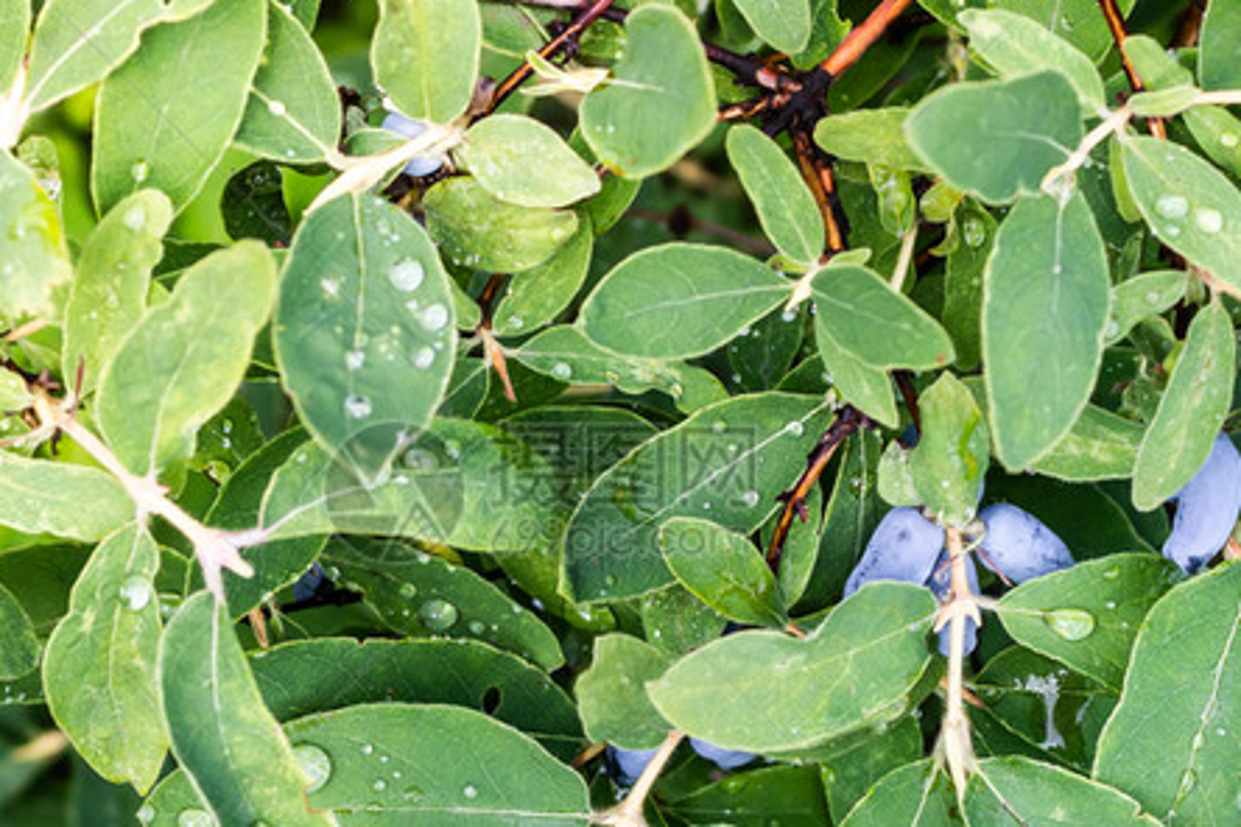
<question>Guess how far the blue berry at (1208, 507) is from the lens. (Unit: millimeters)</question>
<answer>261 mm.</answer>
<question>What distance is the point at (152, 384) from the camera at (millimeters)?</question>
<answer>234 mm.</answer>
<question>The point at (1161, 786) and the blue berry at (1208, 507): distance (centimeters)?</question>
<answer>3.3 cm.</answer>
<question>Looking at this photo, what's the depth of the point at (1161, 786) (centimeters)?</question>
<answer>25.1 cm.</answer>
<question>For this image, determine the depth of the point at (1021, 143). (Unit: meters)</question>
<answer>0.237 m.</answer>
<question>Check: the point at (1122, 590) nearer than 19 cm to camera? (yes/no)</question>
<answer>No.</answer>
